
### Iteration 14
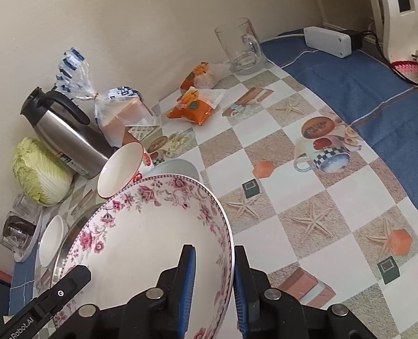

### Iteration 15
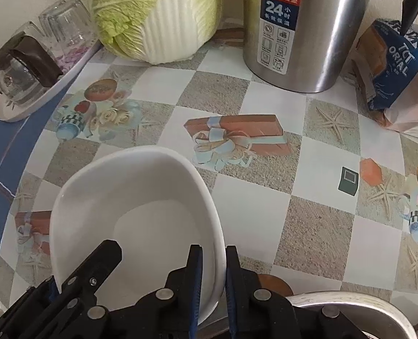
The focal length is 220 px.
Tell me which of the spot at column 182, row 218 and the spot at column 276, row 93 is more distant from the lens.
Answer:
The spot at column 276, row 93
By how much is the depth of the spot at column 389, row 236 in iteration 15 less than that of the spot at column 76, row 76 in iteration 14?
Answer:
21.8 centimeters
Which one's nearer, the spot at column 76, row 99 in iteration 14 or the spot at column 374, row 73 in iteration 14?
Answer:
The spot at column 374, row 73 in iteration 14
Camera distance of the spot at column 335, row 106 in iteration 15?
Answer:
21.7 centimeters
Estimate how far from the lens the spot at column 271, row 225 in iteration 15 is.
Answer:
17.5 centimeters
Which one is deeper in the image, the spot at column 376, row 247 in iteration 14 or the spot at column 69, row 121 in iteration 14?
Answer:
The spot at column 69, row 121 in iteration 14
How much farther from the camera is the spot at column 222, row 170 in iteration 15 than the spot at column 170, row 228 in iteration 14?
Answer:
2.8 centimeters
